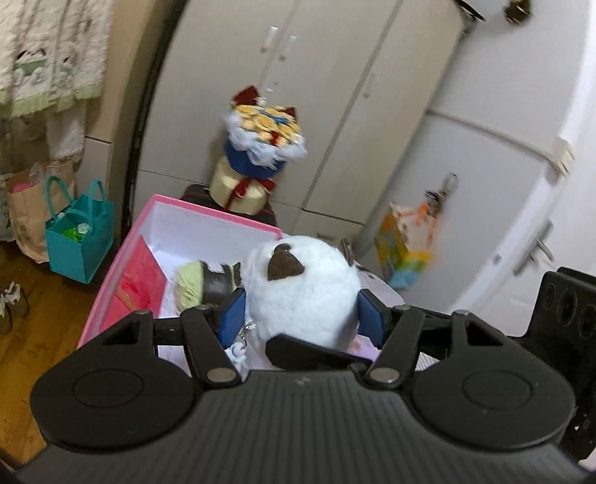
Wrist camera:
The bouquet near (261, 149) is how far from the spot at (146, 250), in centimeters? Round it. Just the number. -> 47
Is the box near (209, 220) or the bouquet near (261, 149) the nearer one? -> box
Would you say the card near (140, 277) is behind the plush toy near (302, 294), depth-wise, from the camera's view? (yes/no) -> yes
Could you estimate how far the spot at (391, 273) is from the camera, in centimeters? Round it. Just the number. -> 96
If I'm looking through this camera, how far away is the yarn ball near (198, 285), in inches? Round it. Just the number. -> 13
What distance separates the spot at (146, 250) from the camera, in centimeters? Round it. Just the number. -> 34
